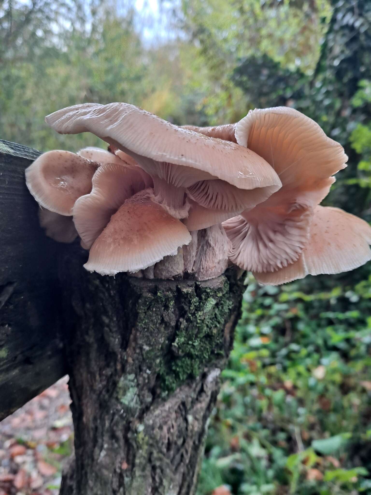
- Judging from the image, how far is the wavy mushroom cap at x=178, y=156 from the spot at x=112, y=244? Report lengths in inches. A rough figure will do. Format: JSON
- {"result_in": 3}
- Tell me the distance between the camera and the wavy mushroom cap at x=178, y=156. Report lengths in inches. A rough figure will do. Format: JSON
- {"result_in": 7}
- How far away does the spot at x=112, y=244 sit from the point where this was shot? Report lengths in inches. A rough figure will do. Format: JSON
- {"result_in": 8}
